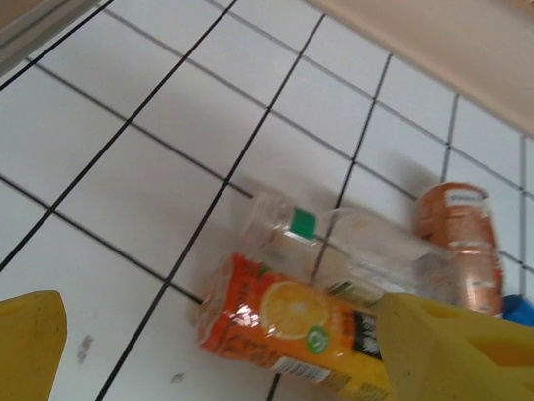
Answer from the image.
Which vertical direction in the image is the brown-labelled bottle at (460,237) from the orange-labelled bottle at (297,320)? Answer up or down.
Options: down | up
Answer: up
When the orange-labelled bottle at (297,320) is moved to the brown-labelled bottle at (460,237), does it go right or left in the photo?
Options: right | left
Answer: right
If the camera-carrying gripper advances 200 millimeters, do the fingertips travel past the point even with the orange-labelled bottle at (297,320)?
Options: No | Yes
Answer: Yes
